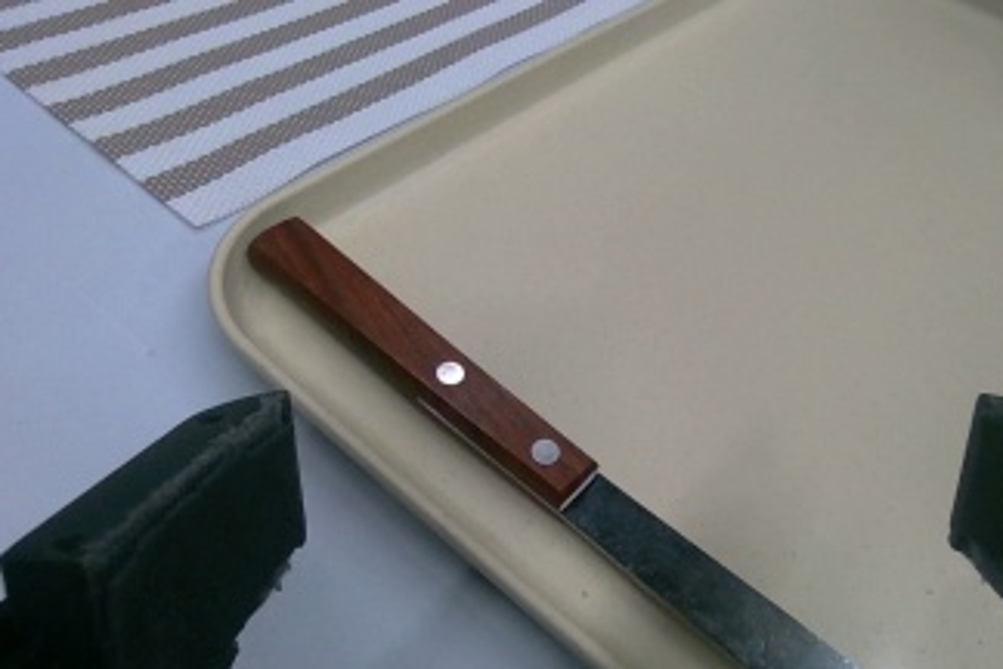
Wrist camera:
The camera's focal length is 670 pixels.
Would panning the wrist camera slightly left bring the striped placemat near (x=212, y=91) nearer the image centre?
yes
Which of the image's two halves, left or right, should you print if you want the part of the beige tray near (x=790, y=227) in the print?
right
